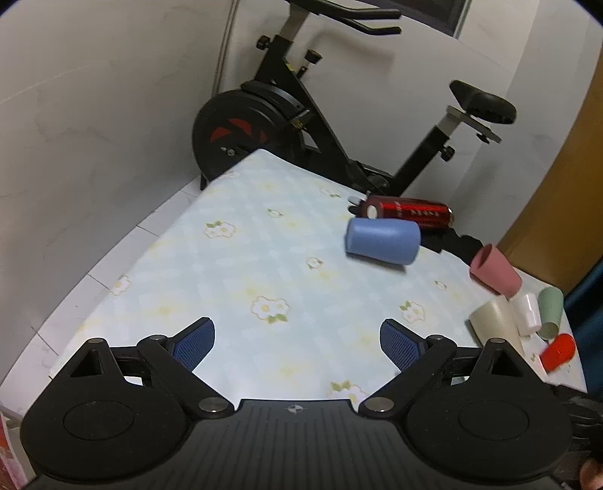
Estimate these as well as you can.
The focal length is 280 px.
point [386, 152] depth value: 107.8 cm
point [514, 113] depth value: 55.1 cm
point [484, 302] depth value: 43.0 cm
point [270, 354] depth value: 28.3 cm
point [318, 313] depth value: 33.6 cm
